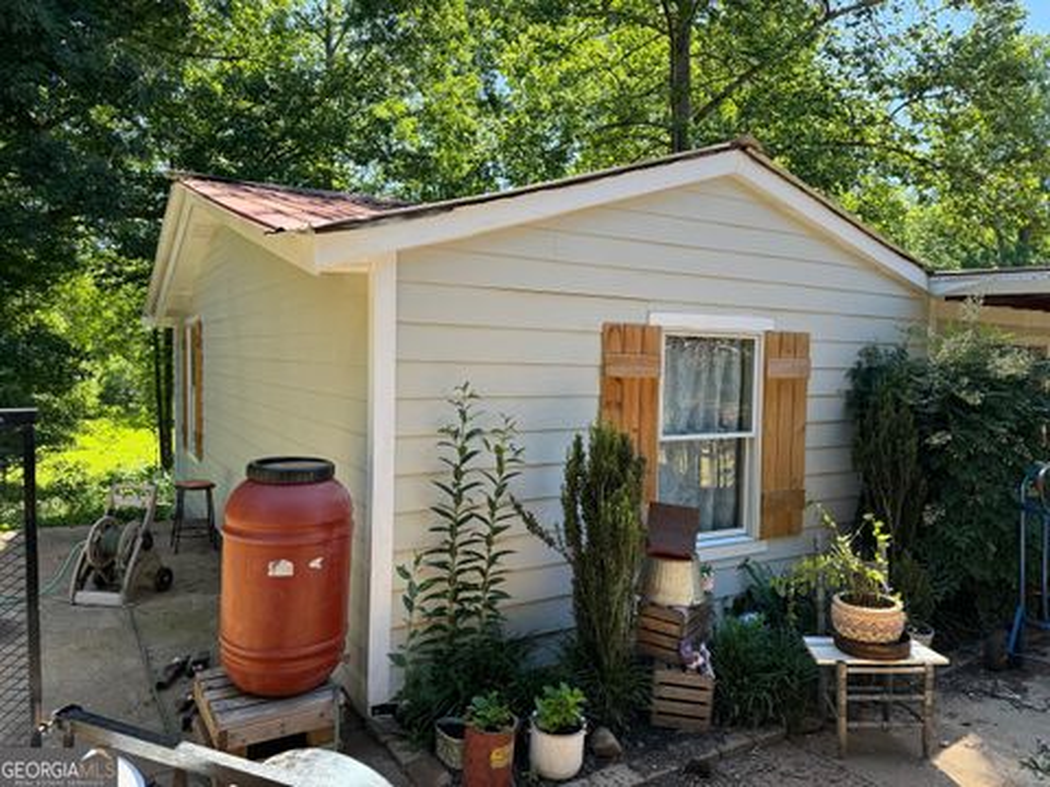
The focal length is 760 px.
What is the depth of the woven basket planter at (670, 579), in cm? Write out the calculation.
Edge pixels: (644, 591), (703, 591)
Real size ~ 31.1 cm
Apparent size = 703 - 644 = 59 px
Depth = focal length * real size / apparent size = 760 * 31.1 / 59 = 400.6 cm
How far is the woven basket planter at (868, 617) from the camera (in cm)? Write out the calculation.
Edge pixels: (830, 613), (906, 621)
Real size ~ 37.6 cm
Apparent size = sqrt((906 - 830)**2 + (621 - 613)**2) = 76 px
Depth = focal length * real size / apparent size = 760 * 37.6 / 76 = 376.0 cm
